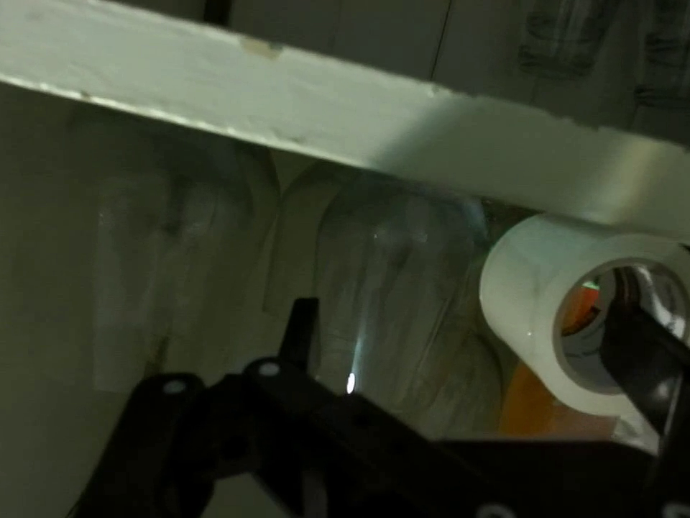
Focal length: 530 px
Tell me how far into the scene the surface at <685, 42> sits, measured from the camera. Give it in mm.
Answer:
I'd estimate 362 mm.
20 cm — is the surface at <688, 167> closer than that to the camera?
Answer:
Yep
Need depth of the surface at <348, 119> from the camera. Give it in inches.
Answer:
About 4.5 in from the camera.
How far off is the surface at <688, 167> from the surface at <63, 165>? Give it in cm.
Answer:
~20.2 cm
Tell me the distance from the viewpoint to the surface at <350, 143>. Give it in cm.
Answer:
Depth: 11.6 cm.
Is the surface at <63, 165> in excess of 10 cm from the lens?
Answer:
Yep
